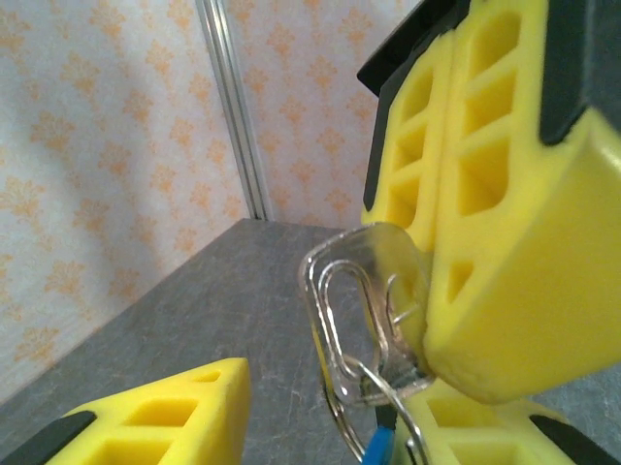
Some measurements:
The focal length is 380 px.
Q1. How far from the camera would you say point column 371, row 15 is?
A1. Approx. 588 mm.

Q2. Estimate how far from the lens point column 367, row 211 is.
A2. Approx. 85 mm.

Q3. From this vantage point, how far off is point column 24, row 125?
A3. Approx. 478 mm.

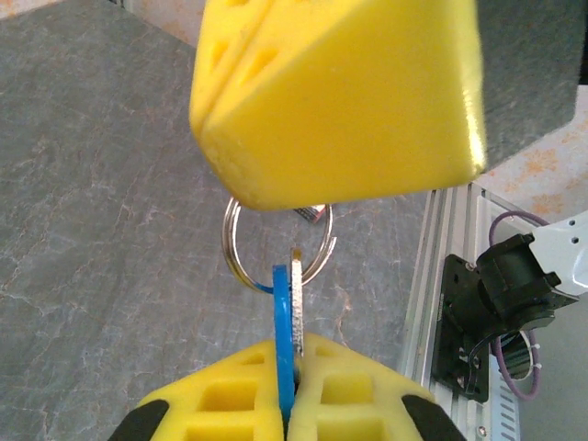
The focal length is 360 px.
Q4. How far from the camera would you say point column 62, row 364 is?
A4. Approx. 304 mm.

Q5. Estimate how far from the lens point column 567, row 283 is.
A5. Approx. 332 mm.

Q6. From this vantage point, how far off is point column 474, row 404?
A6. Approx. 411 mm.

